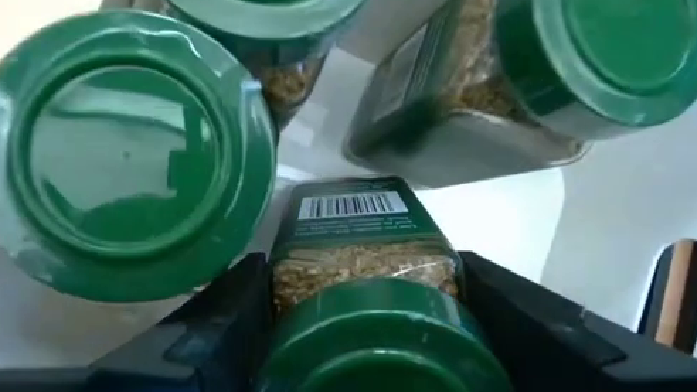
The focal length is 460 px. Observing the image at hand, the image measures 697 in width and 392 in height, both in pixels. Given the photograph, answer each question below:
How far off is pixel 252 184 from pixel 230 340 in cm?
2.4

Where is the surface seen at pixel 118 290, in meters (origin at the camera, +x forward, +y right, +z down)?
(0.065, -0.034, 0.014)

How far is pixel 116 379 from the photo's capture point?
37 millimetres

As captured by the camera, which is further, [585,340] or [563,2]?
[563,2]

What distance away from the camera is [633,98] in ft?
0.308

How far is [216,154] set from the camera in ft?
0.224

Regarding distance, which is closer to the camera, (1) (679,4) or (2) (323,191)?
(1) (679,4)

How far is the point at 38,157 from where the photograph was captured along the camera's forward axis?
6.2cm

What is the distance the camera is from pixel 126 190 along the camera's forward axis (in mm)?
64

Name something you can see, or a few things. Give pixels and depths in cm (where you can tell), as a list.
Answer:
- lid (371, 358): 6.9 cm
- green-lidded jar (366, 272)

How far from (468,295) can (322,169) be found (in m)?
0.106

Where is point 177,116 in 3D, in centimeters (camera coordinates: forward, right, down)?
(6.6, -2.5, -1.2)

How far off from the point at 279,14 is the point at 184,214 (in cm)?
3.5

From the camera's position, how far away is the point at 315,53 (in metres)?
0.083

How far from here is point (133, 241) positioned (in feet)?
0.211

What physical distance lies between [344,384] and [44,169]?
0.177ft

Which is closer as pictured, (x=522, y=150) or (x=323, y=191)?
(x=522, y=150)

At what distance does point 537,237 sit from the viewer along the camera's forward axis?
21.2 centimetres
